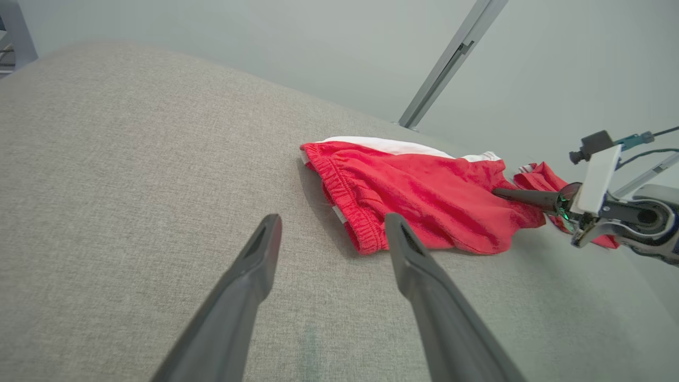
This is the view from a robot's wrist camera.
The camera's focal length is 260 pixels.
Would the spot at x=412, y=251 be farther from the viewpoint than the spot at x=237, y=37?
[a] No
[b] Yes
a
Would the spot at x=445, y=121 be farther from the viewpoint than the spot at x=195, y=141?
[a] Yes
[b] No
a
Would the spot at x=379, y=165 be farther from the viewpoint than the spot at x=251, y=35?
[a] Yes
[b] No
b
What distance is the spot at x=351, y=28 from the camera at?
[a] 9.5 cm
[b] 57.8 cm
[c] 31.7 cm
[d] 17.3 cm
b
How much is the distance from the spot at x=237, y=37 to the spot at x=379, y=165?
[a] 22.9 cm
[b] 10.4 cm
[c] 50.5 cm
c
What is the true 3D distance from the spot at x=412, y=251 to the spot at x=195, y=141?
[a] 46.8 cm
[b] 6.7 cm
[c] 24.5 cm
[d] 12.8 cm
c
